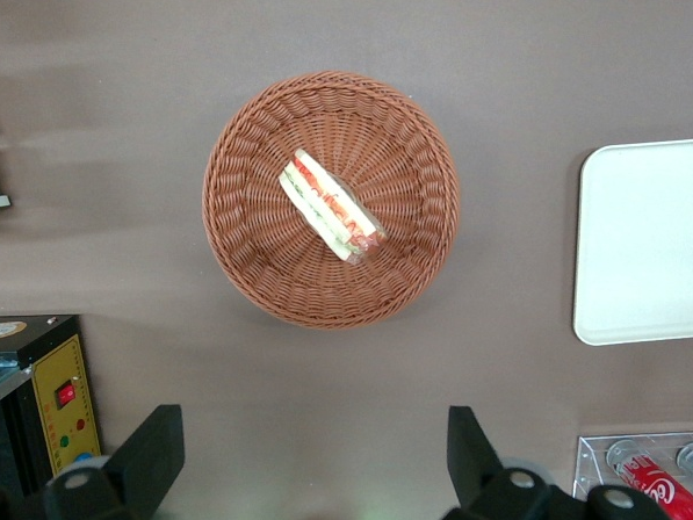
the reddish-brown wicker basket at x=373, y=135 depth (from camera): 53.5 centimetres
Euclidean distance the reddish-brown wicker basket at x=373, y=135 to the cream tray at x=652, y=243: 39.3 centimetres
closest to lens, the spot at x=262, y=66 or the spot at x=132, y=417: The spot at x=262, y=66
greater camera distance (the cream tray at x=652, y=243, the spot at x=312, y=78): The cream tray at x=652, y=243
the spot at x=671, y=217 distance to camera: 57.2 centimetres
